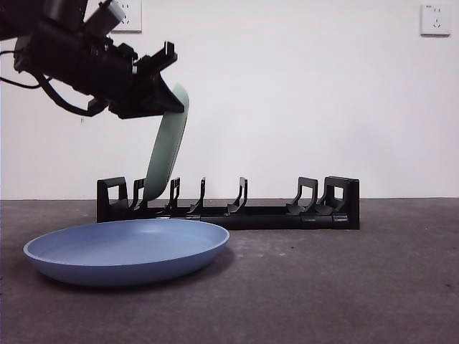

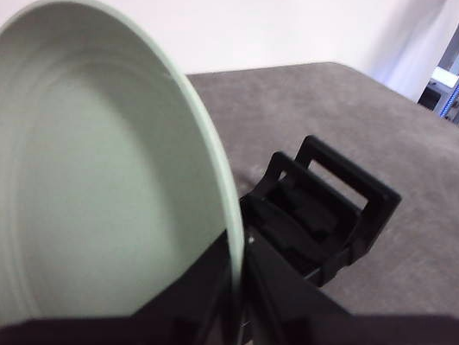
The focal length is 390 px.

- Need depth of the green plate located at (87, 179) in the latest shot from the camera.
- The depth is 7 inches.
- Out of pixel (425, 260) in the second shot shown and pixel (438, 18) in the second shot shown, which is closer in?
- The closer one is pixel (425, 260) in the second shot shown.
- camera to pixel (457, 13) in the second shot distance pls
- Depth: 49 inches.
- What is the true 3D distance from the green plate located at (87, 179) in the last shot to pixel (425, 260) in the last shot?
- Straight line: 15 inches.
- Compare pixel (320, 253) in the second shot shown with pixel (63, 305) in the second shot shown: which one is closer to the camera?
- The nearer one is pixel (63, 305) in the second shot shown.
